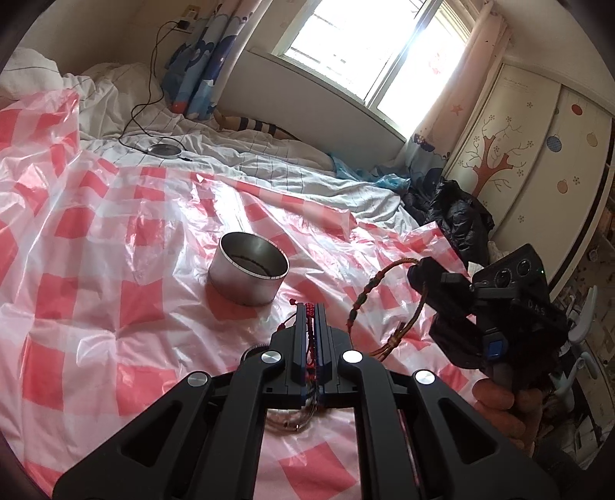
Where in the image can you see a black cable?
(151, 77)

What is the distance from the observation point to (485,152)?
1.316 m

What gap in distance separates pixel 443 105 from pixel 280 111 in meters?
1.030

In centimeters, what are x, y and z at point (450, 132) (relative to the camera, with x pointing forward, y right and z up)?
(116.7, 92.2, 75.3)

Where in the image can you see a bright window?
[368,50]

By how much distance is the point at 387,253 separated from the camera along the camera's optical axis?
0.643m

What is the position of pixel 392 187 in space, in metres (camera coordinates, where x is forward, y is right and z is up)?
(1.186, 0.466, 0.340)

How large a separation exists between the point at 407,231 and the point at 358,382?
98.7 centimetres

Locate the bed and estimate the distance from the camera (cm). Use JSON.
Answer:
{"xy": [268, 169], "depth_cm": 76.1}

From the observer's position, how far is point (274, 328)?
27.1cm

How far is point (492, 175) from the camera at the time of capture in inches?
49.97

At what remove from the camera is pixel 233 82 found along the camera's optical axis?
2.748 ft

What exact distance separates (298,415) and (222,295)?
165mm

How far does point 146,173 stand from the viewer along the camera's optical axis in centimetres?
38.5

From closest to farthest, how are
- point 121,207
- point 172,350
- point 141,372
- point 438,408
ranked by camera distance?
1. point 438,408
2. point 141,372
3. point 172,350
4. point 121,207

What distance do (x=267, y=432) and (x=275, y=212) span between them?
1.447ft

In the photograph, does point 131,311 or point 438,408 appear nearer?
point 438,408

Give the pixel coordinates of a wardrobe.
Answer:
(518, 153)

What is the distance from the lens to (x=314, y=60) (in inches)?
41.15

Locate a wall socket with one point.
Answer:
(184, 25)

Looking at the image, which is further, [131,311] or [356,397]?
[131,311]

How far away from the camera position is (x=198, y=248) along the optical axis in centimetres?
31.5
